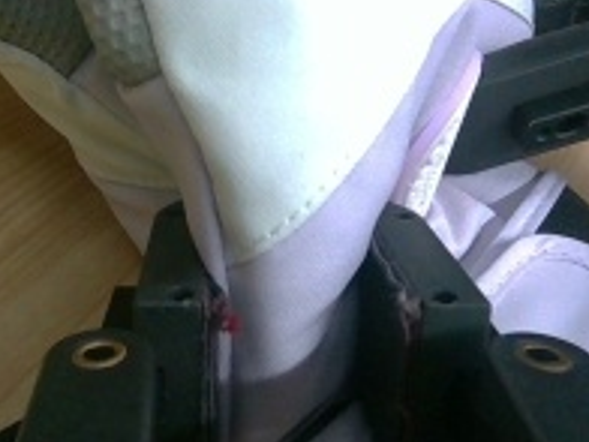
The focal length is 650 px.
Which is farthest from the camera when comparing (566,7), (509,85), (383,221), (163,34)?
(566,7)

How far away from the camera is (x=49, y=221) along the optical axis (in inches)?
4.98

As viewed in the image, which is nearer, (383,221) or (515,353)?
(515,353)

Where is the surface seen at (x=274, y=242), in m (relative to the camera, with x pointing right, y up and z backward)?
(-0.002, -0.002, -0.077)

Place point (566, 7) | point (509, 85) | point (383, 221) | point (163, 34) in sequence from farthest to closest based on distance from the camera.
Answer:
1. point (566, 7)
2. point (509, 85)
3. point (383, 221)
4. point (163, 34)

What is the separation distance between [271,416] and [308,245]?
2.7 cm

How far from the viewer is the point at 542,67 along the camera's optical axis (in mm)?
123

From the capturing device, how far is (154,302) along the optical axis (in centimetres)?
7.4

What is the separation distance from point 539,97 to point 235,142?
0.077m

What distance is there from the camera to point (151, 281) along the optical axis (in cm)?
7.9

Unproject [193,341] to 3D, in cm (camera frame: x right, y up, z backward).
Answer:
(-1.2, -1.4, -7.5)

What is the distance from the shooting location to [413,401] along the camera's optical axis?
3.02 inches

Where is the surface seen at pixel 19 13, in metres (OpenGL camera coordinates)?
(-0.035, 0.027, -0.081)

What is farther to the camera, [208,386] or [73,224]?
[73,224]

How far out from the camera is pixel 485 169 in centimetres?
12.9

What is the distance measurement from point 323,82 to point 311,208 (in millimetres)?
14

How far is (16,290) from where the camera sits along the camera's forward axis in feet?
0.383

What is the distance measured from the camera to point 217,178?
0.242 ft

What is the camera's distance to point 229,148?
7.2 centimetres

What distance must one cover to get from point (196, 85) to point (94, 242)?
0.233 feet

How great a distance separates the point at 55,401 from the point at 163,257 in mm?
28
